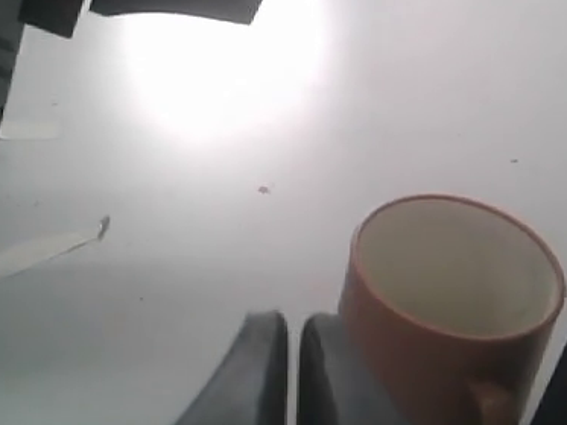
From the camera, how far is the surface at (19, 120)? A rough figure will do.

53 centimetres or so.

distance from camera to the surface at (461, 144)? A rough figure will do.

53 centimetres or so.

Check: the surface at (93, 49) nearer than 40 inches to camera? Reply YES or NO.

YES

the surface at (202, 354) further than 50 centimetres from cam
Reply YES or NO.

NO

